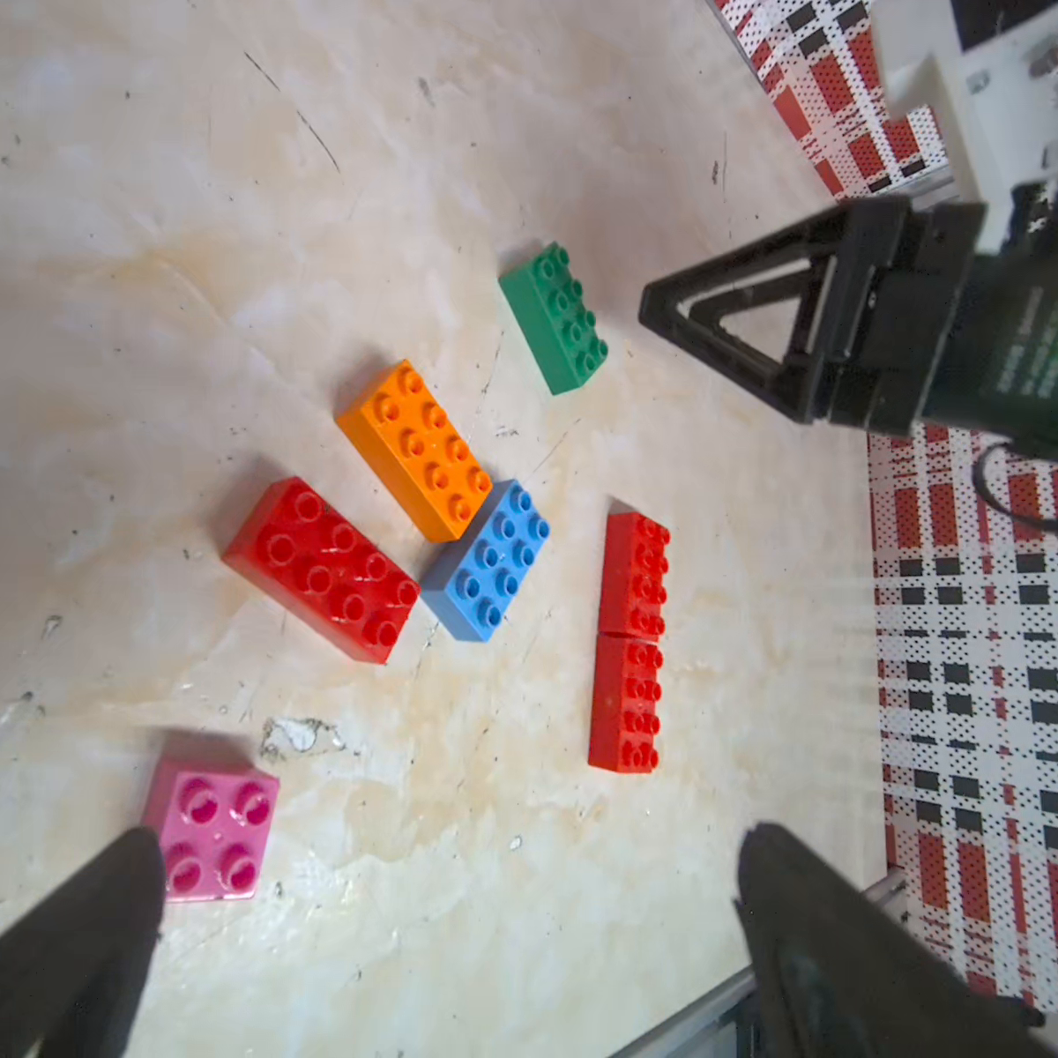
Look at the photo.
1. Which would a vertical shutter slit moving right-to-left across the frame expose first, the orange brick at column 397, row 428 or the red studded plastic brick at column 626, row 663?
the red studded plastic brick
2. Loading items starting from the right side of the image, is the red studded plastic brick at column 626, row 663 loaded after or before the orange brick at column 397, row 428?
before
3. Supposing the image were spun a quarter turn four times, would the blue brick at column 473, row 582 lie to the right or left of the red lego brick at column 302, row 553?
right
